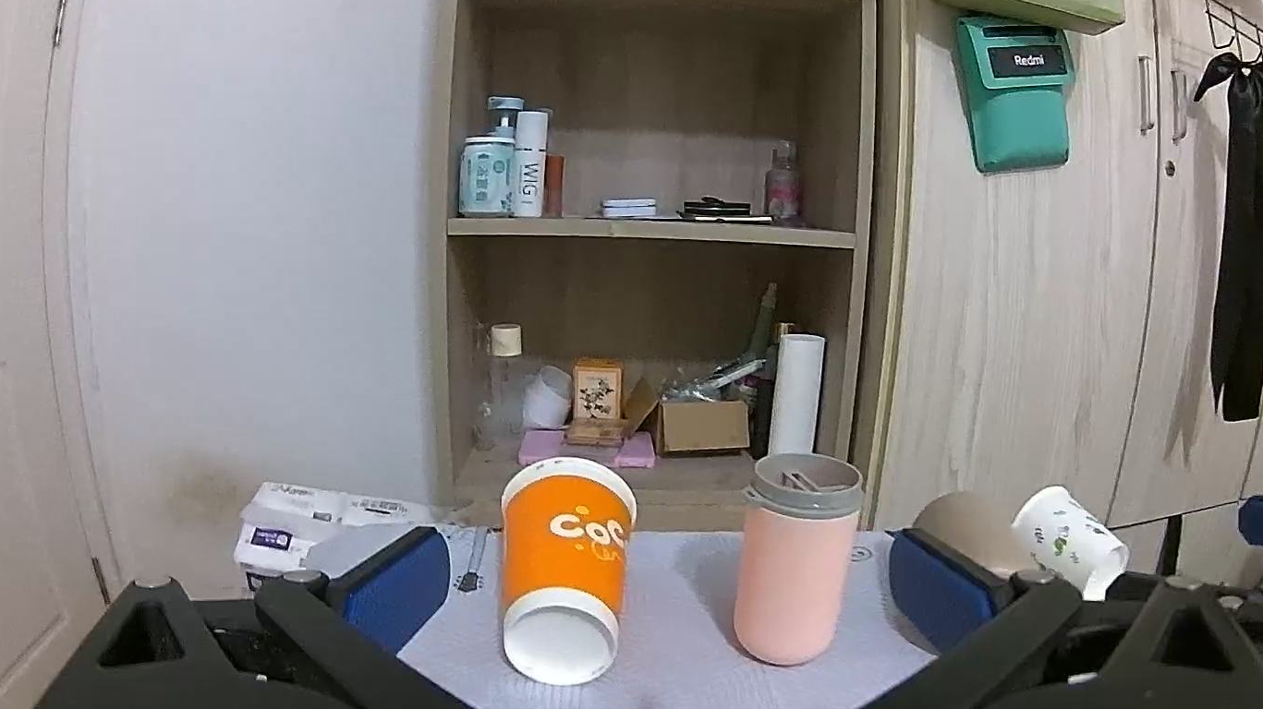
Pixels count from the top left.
### Suppose a pointer is wrongly resting on the orange cup at (566,566) instead of the pink tumbler at (797,557). To fix it, should it slide right or left in the picture?
right

### To make the orange cup at (566,566)'s bounding box enclose the pink tumbler at (797,557) as well, do you extend it on the left or right side?
right

